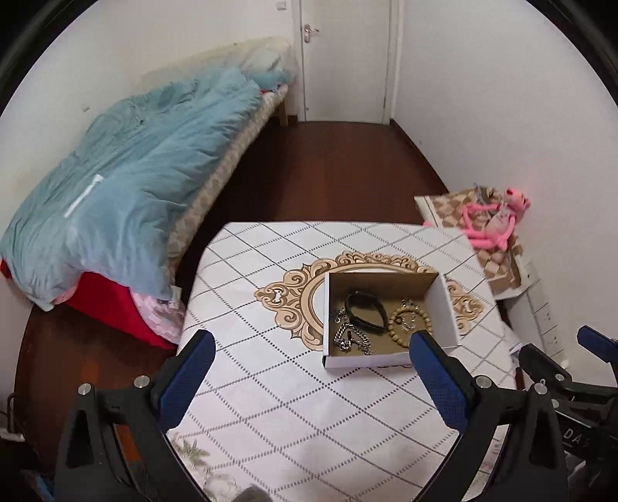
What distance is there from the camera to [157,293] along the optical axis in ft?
1.286

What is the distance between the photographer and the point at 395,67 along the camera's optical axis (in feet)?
5.011

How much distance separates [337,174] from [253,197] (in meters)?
0.537

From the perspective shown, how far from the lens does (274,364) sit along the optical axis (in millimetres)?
314

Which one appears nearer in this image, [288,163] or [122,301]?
[122,301]

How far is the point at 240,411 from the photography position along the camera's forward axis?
26.8 cm

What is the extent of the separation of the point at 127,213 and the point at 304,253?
1.166ft

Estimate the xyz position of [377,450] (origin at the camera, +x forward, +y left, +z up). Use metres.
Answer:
(0.230, -0.088, -0.247)

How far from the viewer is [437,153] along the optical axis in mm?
1253

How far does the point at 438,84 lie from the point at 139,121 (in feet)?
6.628

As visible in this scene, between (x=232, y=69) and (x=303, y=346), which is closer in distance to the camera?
(x=303, y=346)

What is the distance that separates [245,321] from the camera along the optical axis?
1.167 feet

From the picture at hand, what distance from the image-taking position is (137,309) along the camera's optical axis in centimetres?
42.7

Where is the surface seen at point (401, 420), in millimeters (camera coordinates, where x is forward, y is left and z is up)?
(254, -124, -215)

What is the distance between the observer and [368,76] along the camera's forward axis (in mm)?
1643

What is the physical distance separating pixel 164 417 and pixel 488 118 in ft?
4.104

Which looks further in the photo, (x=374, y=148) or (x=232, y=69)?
(x=374, y=148)

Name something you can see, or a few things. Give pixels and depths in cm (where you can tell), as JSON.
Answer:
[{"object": "wooden bead bracelet", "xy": [411, 326]}, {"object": "white cardboard box", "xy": [386, 362], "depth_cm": 28.1}, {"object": "black band", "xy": [366, 310]}, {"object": "diamond-patterned counter", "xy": [269, 386], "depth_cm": 29.2}]
